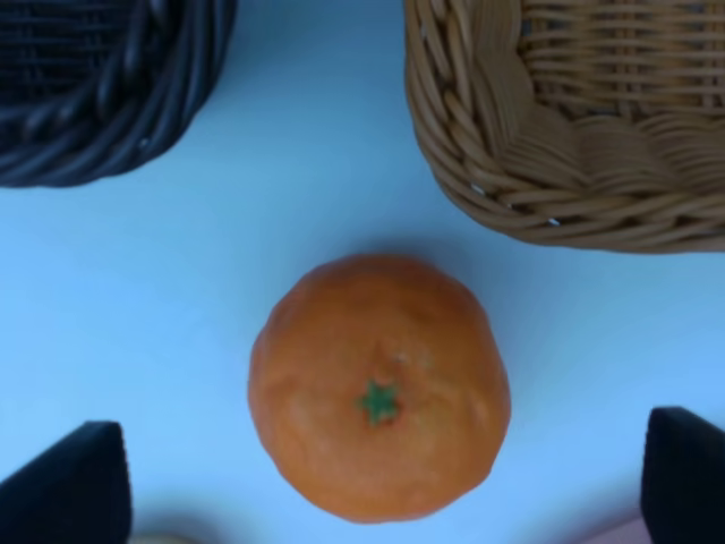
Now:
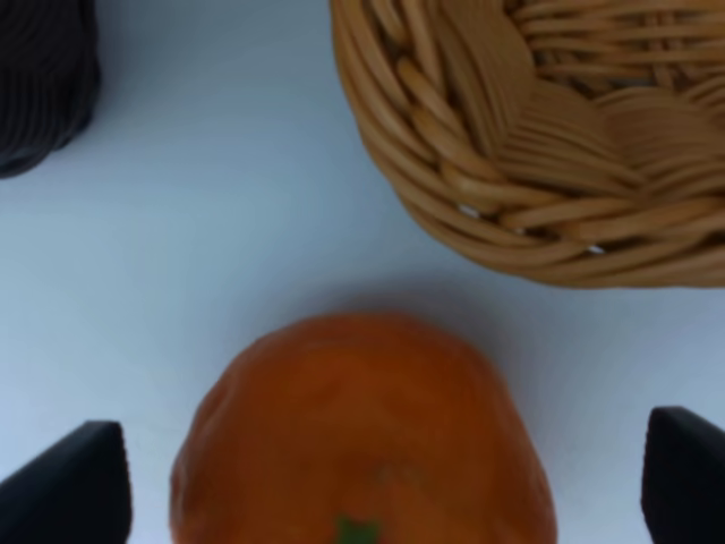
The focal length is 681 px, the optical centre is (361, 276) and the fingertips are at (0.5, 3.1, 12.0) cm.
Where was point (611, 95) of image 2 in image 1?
[586, 119]
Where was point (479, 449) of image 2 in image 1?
[465, 349]
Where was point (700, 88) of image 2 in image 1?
[649, 121]
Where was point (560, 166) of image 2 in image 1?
[540, 167]
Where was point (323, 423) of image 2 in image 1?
[362, 319]
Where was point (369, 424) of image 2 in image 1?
[394, 324]
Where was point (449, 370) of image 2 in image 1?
[452, 297]
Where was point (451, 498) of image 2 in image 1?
[441, 374]
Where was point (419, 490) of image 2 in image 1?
[421, 367]
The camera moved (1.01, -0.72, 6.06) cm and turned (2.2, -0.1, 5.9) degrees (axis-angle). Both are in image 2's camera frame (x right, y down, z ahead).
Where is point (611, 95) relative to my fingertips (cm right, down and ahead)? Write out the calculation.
Same point in image 1: (586, 119)
Lens distortion: small
Without the rotation = (586, 119) rotated by (-2.2, 0.1, -5.9) degrees = (570, 124)
Shift in x = 570 - 611 = -41 px
Pixels from centre = 570 - 361 = 209 px
Depth = (focal length × move right - pixels from centre × move ahead) / shift = (681 × 1.01 - 209 × 6.06) / (-41) = (687.81 - 1266.54) / (-41) = -578.73 / (-41) = 14.1 cm
Right of the camera = (x - centre x) × depth / focal length = (611 - 361) × 14.1 / 681 = 5.2 cm
Down from the camera = (y - centre y) × depth / focal length = (95 - 276) × 14.1 / 681 = -3.7 cm
Offset = (right, down, depth) - fingertips = (5.2, -3.7, 14.1) - (0.5, 3.1, 12.0) = (4.7, -6.8, 2.1) cm
Between the fingers? no
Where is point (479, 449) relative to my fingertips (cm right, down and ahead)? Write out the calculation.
Same point in image 1: (465, 349)
Lens distortion: small
Without the rotation = (465, 349) rotated by (-2.2, 0.1, -5.9) degrees = (475, 364)
Shift in y = 364 - 449 = -85 px
Pixels from centre = 364 - 276 = 88 px
Depth = (focal length × move down - pixels from centre × move ahead) / shift = (681 × (-0.72) - 88 × 6.06) / (-85) = (-490.32 - 533.28) / (-85) = -1023.6 / (-85) = 12.0 cm
Right of the camera = (x - centre x) × depth / focal length = (479 - 361) × 12.0 / 681 = 2.1 cm
Down from the camera = (y - centre y) × depth / focal length = (449 - 276) × 12.0 / 681 = 3.0 cm
Offset = (right, down, depth) - fingertips = (2.1, 3.0, 12.0) - (0.5, 3.1, 12.0) = (1.6, -0.1, 0.0) cm
Between the fingers? yes
